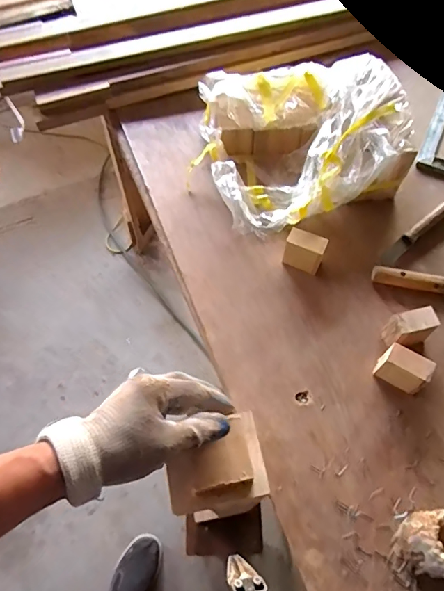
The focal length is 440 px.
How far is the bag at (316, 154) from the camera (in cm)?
78.2
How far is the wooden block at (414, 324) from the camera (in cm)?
63.8
